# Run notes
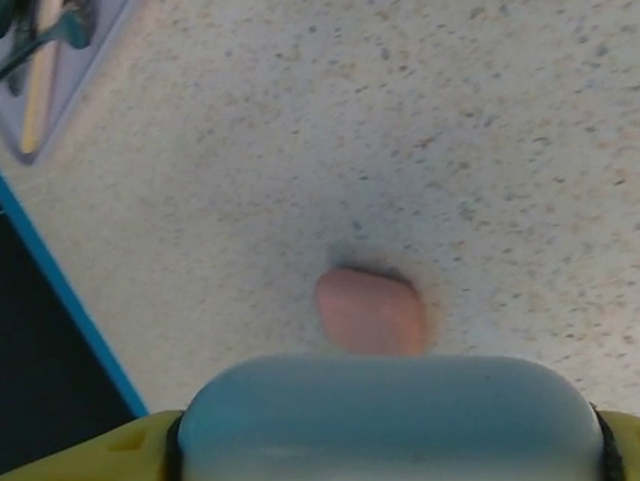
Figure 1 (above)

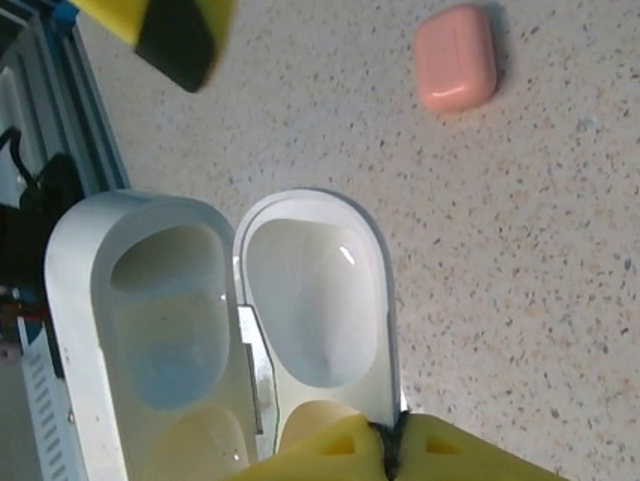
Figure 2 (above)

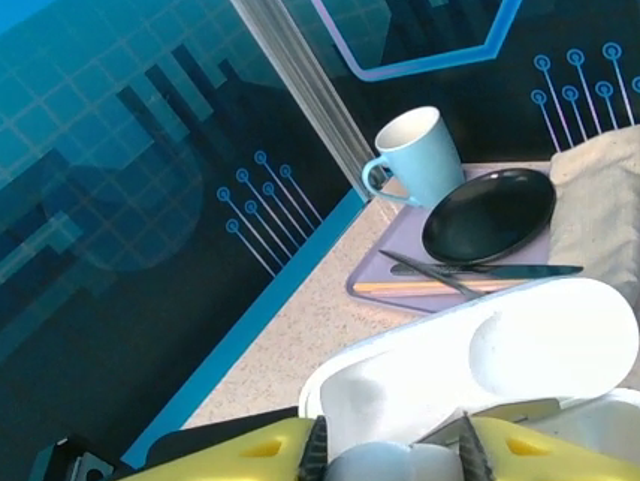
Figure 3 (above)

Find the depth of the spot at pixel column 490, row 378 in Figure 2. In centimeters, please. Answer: 27.6 cm
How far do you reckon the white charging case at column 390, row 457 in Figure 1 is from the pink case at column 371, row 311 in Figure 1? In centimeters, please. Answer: 20.6 cm
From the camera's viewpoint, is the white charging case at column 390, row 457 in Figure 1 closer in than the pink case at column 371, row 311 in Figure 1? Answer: Yes
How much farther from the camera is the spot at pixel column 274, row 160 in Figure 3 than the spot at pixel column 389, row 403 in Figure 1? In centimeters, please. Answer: 74.2 cm
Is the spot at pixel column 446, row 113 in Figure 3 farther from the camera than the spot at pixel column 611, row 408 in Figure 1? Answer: Yes
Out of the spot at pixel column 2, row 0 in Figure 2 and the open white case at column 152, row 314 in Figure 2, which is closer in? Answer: The open white case at column 152, row 314 in Figure 2
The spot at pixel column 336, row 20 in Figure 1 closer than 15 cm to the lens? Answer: No
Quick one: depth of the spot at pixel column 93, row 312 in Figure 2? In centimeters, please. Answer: 8.9 cm
